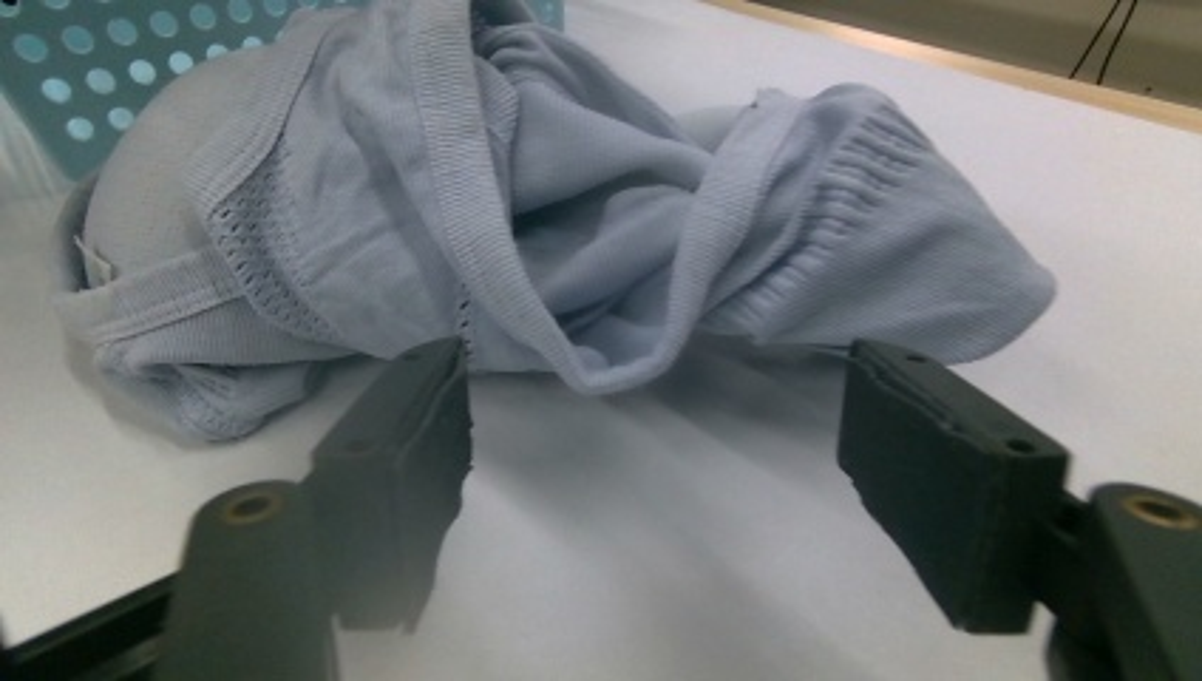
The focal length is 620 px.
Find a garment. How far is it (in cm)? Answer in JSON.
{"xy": [403, 180], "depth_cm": 13.3}
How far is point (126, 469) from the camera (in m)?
0.16
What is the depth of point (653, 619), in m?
0.13
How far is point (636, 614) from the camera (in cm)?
12.7
